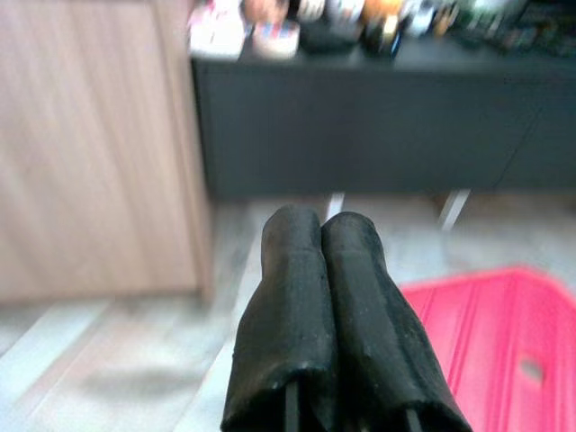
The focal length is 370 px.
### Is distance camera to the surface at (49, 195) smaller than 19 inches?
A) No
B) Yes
A)

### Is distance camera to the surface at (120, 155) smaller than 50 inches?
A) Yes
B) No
A)

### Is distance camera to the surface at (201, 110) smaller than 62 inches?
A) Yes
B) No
A)

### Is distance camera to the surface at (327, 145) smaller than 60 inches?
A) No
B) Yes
B)

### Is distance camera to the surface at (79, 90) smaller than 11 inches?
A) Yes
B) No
B)

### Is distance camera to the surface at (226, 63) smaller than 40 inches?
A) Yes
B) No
A)

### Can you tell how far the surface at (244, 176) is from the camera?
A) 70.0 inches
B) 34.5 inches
B)

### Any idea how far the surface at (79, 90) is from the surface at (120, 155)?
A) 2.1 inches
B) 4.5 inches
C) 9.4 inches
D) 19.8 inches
B)

